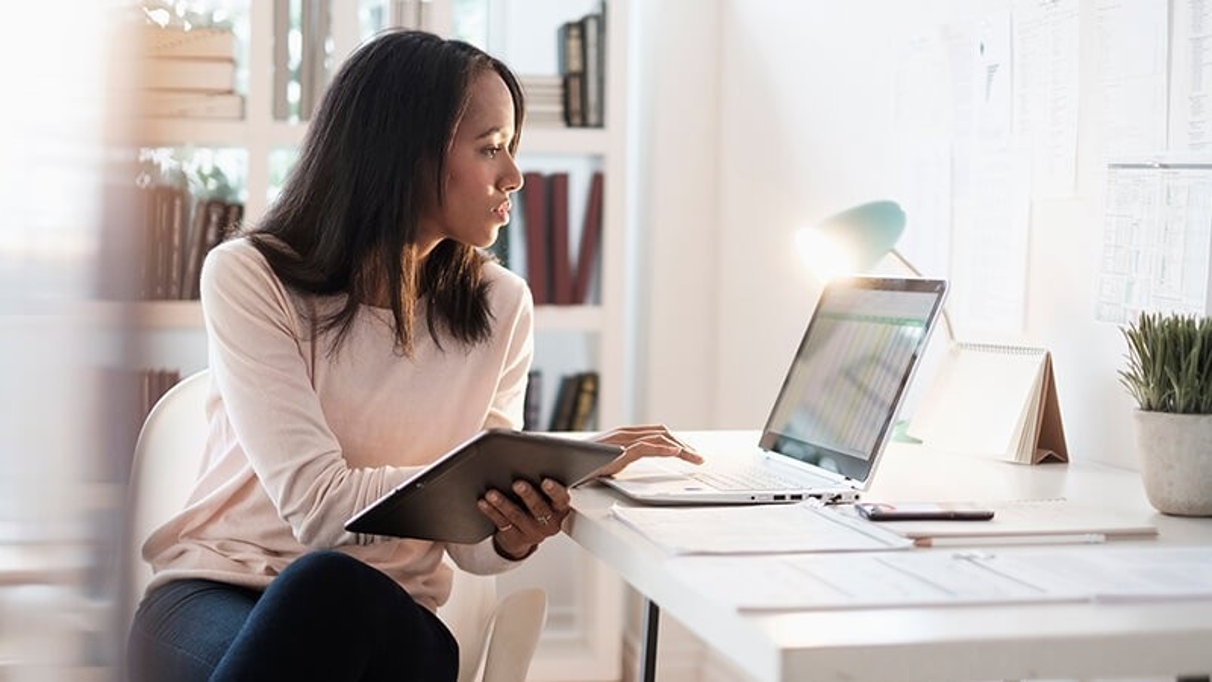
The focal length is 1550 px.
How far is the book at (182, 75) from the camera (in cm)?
307.0
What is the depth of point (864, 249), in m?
2.07
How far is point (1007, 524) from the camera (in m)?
1.39
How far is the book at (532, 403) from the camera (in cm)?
335.5
